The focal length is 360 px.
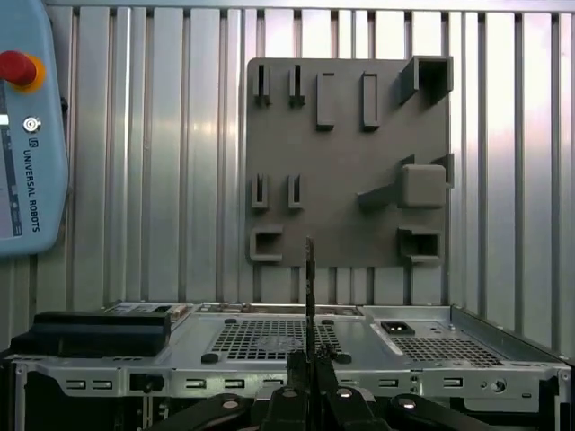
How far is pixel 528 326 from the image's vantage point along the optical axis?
37.1 centimetres

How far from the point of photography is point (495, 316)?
1.217 feet

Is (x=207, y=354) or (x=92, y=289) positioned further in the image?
(x=92, y=289)

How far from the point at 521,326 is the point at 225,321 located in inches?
12.12

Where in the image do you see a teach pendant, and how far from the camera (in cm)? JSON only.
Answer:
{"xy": [27, 135], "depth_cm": 33.5}

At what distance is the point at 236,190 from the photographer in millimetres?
372

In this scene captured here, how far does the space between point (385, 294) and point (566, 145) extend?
0.250 m

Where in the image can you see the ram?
(310, 279)

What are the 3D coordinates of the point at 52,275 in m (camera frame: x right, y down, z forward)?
(-0.245, 0.057, 0.369)

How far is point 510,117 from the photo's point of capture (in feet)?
1.228

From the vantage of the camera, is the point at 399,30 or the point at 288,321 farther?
the point at 399,30

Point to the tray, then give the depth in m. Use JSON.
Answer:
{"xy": [350, 162], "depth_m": 0.367}

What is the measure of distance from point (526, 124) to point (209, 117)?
33.5cm

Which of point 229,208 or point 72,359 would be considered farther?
point 229,208

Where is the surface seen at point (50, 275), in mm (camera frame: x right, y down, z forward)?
(-246, 57, 369)

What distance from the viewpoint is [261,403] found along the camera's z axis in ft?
0.380

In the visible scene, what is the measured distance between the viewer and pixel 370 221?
0.368m

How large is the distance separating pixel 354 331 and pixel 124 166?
281mm

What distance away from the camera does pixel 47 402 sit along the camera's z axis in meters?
0.205

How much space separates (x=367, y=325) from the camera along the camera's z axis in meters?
0.293
